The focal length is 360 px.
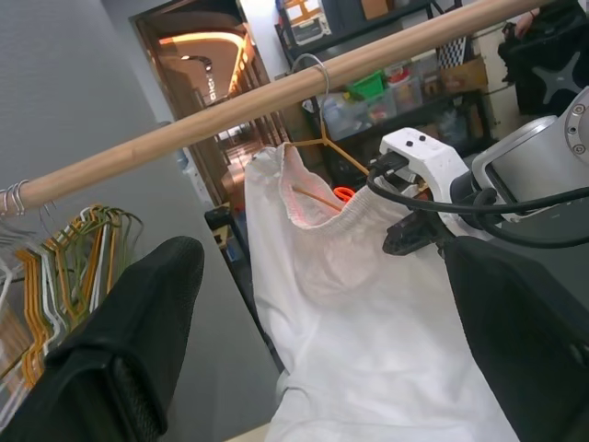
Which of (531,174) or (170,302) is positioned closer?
(170,302)

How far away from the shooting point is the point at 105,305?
2.66 inches

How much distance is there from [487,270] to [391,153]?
235 millimetres

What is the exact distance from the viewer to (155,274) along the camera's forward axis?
75mm

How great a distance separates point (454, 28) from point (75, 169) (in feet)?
1.174

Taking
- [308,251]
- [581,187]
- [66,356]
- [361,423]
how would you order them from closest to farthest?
[66,356] < [581,187] < [361,423] < [308,251]

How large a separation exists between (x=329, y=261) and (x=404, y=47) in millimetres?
226

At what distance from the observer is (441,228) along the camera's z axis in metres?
0.293

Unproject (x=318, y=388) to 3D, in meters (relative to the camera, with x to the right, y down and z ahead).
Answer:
(0.026, 0.176, 0.385)

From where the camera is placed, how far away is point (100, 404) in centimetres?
6.2

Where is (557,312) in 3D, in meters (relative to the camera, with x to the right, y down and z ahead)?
(0.046, 0.016, 0.063)

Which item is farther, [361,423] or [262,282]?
[262,282]

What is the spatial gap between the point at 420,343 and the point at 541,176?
20.3 centimetres

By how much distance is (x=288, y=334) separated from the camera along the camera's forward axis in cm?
43.3

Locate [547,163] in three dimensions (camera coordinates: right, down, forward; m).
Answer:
(0.162, -0.039, 0.230)

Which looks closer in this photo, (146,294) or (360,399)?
(146,294)

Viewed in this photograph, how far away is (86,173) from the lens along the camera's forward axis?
33.2cm

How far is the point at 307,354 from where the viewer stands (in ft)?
1.364

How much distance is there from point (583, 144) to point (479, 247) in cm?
18.7

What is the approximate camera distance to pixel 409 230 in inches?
12.41

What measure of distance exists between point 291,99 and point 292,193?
0.118 meters

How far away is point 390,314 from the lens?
390 millimetres

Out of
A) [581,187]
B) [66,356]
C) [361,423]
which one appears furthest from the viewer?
[361,423]
